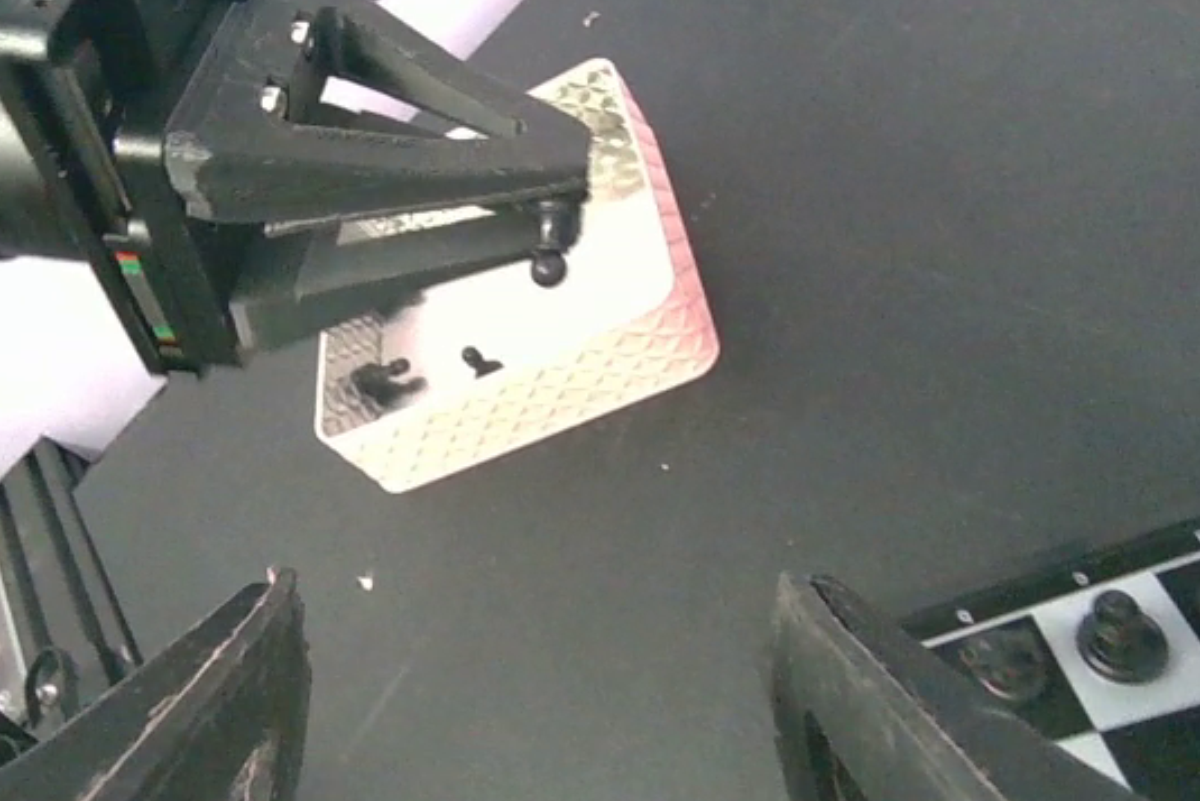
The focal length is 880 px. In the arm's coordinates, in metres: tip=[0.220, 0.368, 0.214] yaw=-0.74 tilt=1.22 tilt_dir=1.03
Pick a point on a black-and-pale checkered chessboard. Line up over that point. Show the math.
Black-and-pale checkered chessboard: pixel (1162, 734)
Spot straight below the gripper: below the image
Offset right in the image: about 0.071 m
Offset up in the image: about 0.027 m
Image right, in the arm's axes = (cos(yaw), sin(yaw)) = (cos(-0.74), sin(-0.74)) = (0.738, -0.674)
Image up, in the arm's axes = (-sin(yaw), cos(yaw)) = (0.674, 0.738)
Move = offset right * image right + offset up * image up = 0.071 * (0.738, -0.674) + 0.027 * (0.674, 0.738) = (0.071, -0.028) m
Goal = tip + move = (0.220, 0.368) + (0.071, -0.028) = (0.291, 0.340) m
Distance to move = sqrt(0.071^2 + (-0.028)^2) = 0.076 m
Lined up already (within 0.02 m)? 0.076 >= 0.02, so no
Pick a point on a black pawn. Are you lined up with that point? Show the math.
Black pawn: pixel (1122, 645)
Spot straight below the gripper: below the image
Offset right in the image: about 0.069 m
Offset up in the image: about 0.043 m
Image right, in the arm's axes = (cos(yaw), sin(yaw)) = (cos(-0.74), sin(-0.74)) = (0.738, -0.674)
Image up, in the arm's axes = (-sin(yaw), cos(yaw)) = (0.674, 0.738)
Move = offset right * image right + offset up * image up = 0.069 * (0.738, -0.674) + 0.043 * (0.674, 0.738) = (0.080, -0.015) m
Goal = tip + move = (0.220, 0.368) + (0.080, -0.015) = (0.300, 0.353) m
Distance to move = sqrt(0.080^2 + (-0.015)^2) = 0.081 m
Lined up (within 0.02 m)? 0.081 >= 0.02, so no
